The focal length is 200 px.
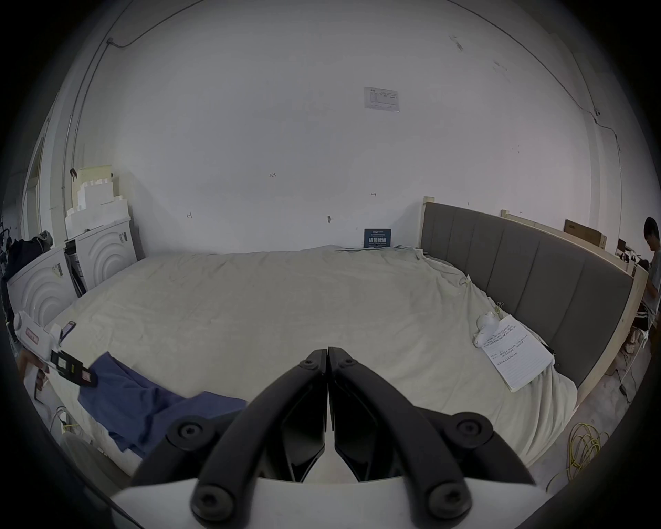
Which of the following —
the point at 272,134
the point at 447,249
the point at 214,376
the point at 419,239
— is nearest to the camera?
the point at 214,376

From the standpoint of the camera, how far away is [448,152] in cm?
104.1

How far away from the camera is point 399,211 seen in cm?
119.2

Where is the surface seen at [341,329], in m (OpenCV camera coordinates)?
(0.029, 0.173, 0.506)

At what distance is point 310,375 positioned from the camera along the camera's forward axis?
0.248 feet

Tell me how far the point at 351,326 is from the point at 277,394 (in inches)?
18.88

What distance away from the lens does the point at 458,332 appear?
44.9cm

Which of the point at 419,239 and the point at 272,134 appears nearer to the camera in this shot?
the point at 272,134

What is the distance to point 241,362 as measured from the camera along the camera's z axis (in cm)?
39.0

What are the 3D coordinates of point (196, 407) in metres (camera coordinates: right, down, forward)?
(-0.267, 0.283, 0.259)

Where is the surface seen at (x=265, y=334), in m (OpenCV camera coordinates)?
(-0.174, 0.184, 0.483)

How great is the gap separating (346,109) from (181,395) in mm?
1453

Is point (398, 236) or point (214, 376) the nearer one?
point (214, 376)

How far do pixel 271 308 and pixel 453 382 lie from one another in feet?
1.778

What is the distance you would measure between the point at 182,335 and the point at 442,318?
76.4 centimetres

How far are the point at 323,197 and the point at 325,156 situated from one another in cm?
25.3

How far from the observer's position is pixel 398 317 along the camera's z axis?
537 millimetres

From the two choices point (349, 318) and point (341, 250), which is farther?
point (341, 250)

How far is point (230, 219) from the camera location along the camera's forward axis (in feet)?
3.802

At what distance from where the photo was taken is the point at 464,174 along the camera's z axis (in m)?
1.099

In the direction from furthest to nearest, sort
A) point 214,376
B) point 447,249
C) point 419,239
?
point 419,239
point 447,249
point 214,376

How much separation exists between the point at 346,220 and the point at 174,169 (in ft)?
4.227

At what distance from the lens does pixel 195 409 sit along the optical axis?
0.254m
